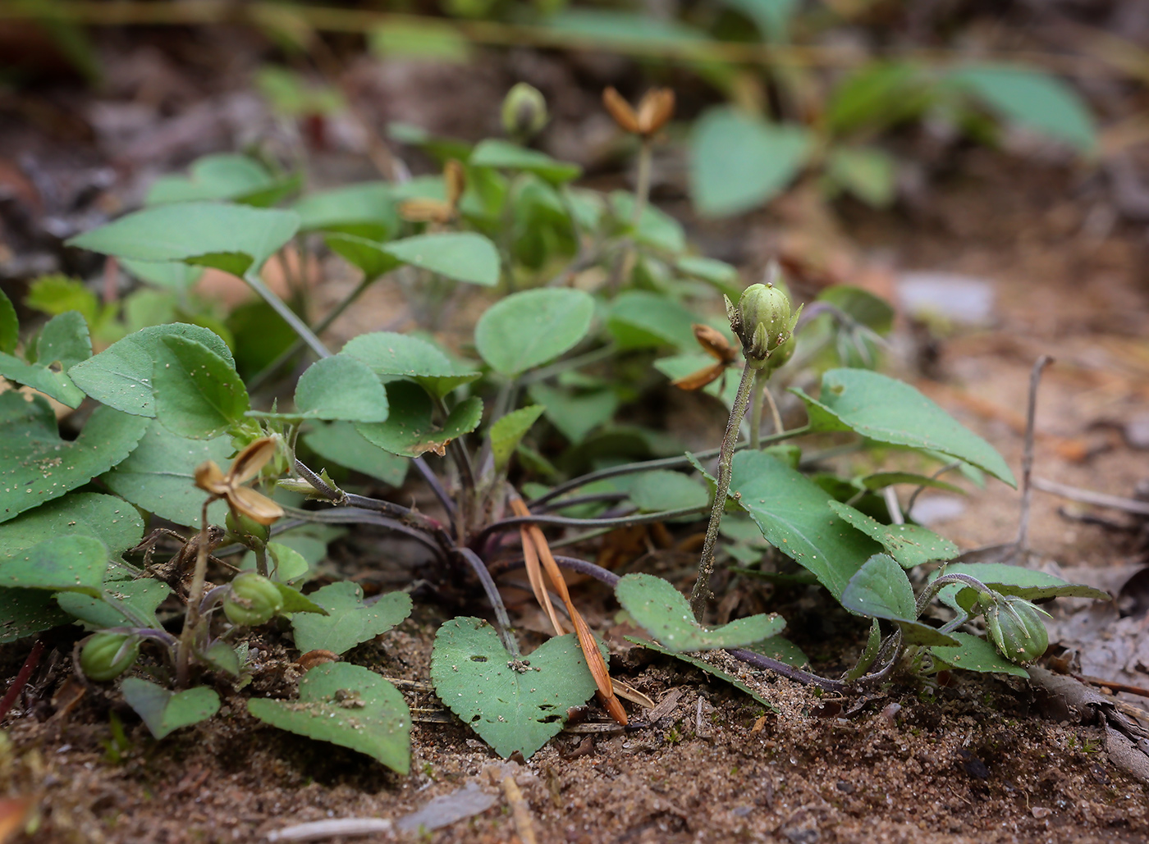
Q: Farther one, the heart-shaped green leaf at (197, 234) or the green seed capsule at (1017, 629)?
A: The heart-shaped green leaf
Q: Farther one, the hairy stem at (720, 491) or the surface at (1113, 422)?
A: The surface at (1113, 422)
Q: Farther one, the surface at (642, 321) or the green leaf with brown edge at (896, 417)?
A: The surface at (642, 321)
Q: So how far away from us is the surface at (113, 620) in this picture?
A: 106 millimeters
Q: Estimate depth: the surface at (828, 655).
A: 123 millimeters
Q: The green seed capsule at (1017, 629) from the heart-shaped green leaf at (197, 234), distance?
A: 107 millimeters
Q: distance from the hairy stem at (720, 491) to the green leaf with brown edge at (896, 417)?
A: 27 millimeters
